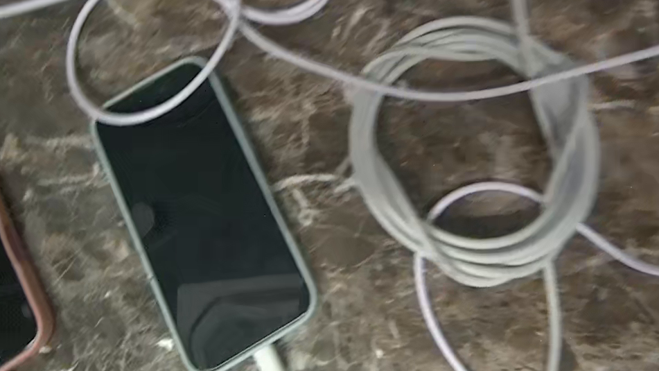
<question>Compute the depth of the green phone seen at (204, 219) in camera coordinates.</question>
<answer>It's about 0.245 meters away.</answer>
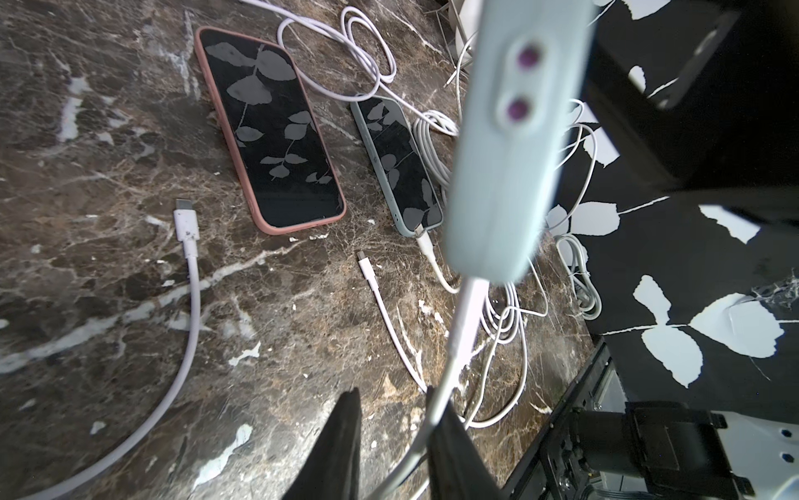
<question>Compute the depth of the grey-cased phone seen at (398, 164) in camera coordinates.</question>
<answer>It's about 0.298 meters away.</answer>
